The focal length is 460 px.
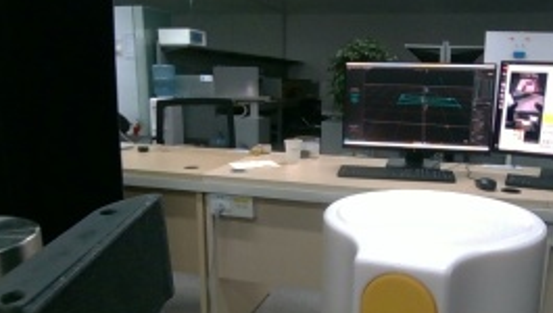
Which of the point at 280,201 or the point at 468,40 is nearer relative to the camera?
the point at 280,201

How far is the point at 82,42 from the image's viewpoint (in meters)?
1.261

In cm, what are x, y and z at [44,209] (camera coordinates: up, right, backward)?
(-15.1, -63.7, -136.2)

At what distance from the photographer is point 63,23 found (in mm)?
1270

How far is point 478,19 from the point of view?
6120 mm

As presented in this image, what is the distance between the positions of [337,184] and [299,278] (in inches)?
14.59

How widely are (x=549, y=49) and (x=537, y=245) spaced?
3.491 metres

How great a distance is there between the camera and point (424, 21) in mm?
6328

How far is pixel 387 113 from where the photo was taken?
1815mm

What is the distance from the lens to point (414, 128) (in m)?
1.790

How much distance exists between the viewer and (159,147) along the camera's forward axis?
2.282m

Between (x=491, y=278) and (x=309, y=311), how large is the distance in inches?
83.68

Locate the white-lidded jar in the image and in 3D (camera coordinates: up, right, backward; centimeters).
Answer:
(433, 297), at (-2.9, 3.3, -9.0)

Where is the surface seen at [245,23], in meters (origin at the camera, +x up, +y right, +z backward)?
(1.913, -0.423, -6.826)

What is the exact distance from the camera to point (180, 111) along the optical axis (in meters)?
2.543

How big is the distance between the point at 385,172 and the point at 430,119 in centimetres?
30.8

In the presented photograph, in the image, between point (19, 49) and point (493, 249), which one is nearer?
point (493, 249)
